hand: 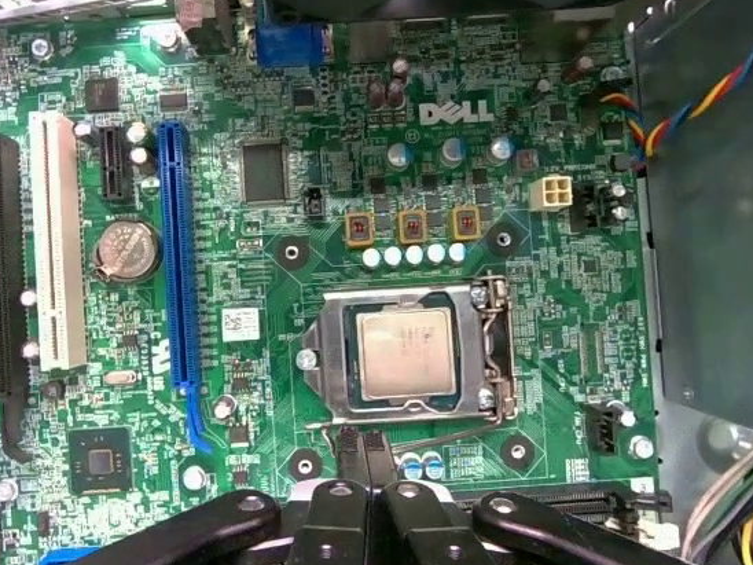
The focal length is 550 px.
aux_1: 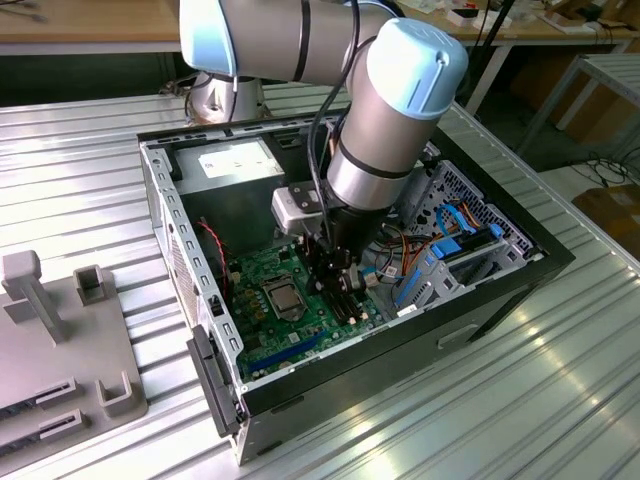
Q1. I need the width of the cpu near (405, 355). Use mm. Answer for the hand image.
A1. About 33 millimeters.

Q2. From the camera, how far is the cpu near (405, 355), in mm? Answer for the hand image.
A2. About 187 millimeters.

